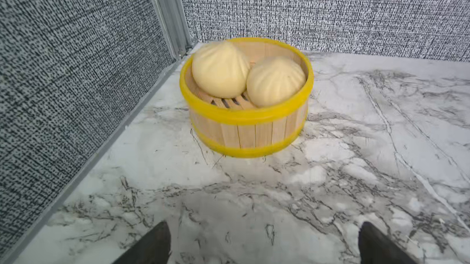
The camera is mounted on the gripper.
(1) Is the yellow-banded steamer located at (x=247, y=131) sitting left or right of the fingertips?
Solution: left
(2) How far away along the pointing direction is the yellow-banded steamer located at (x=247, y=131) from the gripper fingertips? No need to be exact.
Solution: 11 cm
